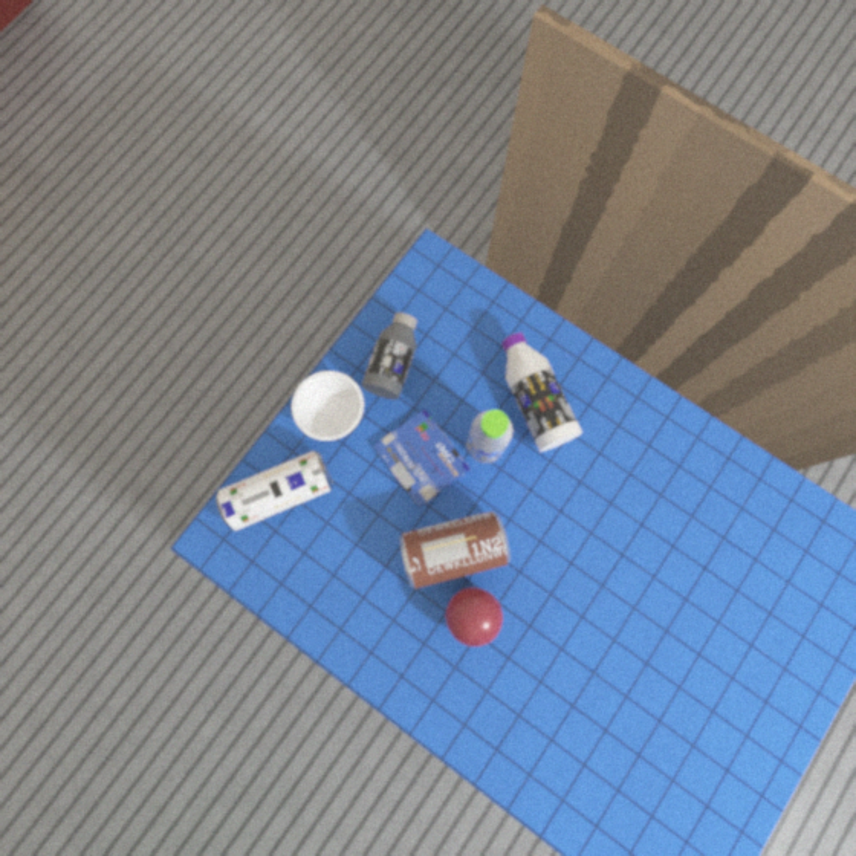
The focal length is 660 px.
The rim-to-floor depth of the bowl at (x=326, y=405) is 32 millimetres.
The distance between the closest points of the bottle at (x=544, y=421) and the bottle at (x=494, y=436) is 31 millimetres.
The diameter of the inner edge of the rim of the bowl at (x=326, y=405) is 82 millimetres.
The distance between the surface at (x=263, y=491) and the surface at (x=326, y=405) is 143 millimetres.
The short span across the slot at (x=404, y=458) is 17 millimetres.
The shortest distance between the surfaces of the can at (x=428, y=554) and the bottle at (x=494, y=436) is 65 millimetres.
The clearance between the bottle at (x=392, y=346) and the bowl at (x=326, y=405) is 6 millimetres.
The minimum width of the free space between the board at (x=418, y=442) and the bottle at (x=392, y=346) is 30 millimetres.
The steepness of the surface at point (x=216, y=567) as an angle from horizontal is 0°.
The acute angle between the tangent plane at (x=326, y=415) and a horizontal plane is 1°.
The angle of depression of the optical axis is 77°.
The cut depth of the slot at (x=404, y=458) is 3 millimetres.
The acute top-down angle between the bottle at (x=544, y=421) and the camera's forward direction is 24°.
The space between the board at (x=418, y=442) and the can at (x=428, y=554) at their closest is 33 millimetres.
